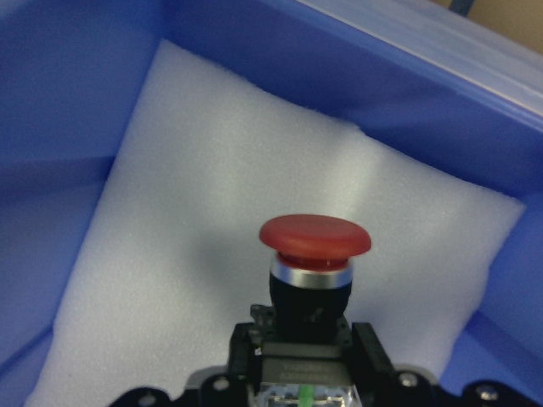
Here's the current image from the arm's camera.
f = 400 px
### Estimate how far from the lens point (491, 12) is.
8 inches

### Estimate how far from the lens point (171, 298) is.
7 inches

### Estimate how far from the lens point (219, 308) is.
7 inches

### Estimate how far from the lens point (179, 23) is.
6 inches

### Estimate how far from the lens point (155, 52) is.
6 inches

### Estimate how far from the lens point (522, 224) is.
7 inches

